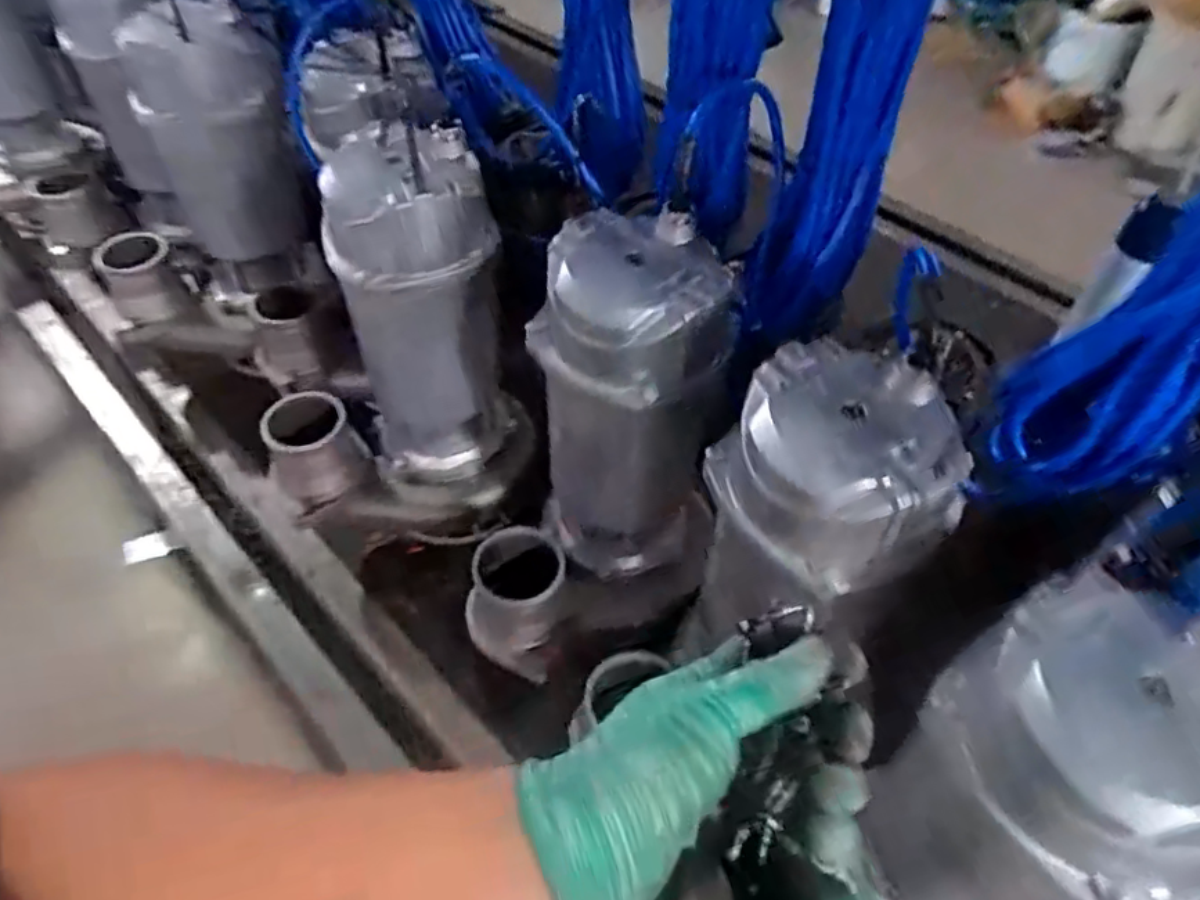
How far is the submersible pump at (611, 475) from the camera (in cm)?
59.1
